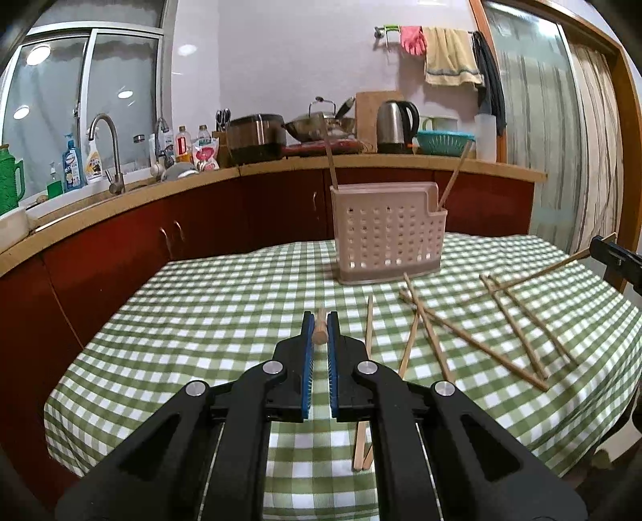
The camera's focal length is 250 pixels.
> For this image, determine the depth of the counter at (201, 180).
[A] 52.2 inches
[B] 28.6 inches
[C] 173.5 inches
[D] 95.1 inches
B
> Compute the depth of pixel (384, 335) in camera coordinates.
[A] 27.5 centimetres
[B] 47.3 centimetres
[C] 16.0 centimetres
A
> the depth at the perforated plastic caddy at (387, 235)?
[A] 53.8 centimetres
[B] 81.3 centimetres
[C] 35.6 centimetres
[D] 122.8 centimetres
C
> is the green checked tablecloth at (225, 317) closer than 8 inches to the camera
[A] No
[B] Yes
A
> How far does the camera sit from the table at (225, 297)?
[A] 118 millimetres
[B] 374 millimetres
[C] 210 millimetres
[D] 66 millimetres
B
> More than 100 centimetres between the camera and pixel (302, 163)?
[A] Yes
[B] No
B
